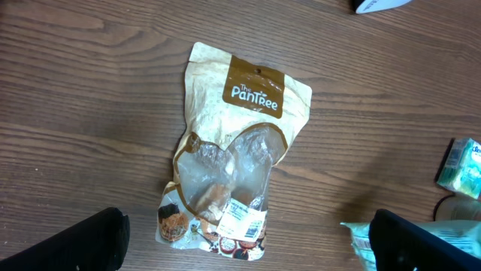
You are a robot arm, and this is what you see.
[request] From the camera's view, the space between the green packet near (460, 176) and the white barcode sticker near (241, 223) lies on which side of the green packet near (460, 176), right or left?
[reply] left
[request] Camera's-eye view: which sideways move, right or left, would carry the gripper clear of the green packet near (460, 176)?
[reply] left
